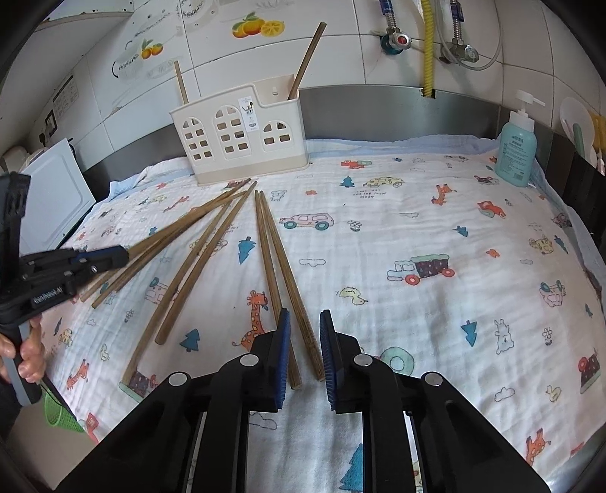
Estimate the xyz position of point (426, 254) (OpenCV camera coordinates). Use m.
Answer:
(0.104, -0.003, 0.176)

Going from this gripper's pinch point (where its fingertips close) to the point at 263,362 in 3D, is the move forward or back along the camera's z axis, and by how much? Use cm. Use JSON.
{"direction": "back", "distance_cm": 5.0}

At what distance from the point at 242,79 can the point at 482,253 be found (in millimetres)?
479

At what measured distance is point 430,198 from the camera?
230mm

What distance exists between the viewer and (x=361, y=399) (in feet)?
0.214

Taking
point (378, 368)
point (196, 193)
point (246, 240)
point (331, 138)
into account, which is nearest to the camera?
point (378, 368)

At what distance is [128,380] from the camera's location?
0.419 feet

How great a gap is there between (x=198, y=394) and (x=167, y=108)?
1.854 feet

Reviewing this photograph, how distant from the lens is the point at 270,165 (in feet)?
1.058

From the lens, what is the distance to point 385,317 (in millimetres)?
145

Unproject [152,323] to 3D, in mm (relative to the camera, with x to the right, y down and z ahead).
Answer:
(-129, 56, 166)

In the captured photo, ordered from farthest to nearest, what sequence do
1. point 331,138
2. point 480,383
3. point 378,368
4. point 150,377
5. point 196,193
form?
point 331,138, point 196,193, point 150,377, point 480,383, point 378,368

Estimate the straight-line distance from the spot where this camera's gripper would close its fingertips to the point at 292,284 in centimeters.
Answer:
4.8

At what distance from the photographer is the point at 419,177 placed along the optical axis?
266 millimetres

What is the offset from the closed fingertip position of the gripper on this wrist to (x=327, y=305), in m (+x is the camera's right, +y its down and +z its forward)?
(0.016, -0.003, 0.031)

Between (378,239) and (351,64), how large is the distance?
0.358 m

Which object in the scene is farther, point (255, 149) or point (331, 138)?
point (331, 138)

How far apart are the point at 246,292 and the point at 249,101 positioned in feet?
0.799

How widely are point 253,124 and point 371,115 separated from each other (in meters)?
0.227

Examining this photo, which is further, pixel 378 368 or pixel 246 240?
pixel 246 240

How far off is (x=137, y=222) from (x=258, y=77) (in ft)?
1.128

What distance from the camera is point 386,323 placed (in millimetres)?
141

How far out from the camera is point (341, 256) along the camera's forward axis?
0.191 metres

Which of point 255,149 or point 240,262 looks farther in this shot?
point 255,149

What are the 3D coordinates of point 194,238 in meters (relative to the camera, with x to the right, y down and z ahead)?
(-0.123, -0.022, 0.245)

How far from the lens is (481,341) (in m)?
0.113

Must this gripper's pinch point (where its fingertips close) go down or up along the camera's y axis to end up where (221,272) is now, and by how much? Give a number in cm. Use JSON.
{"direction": "up", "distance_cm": 2.3}
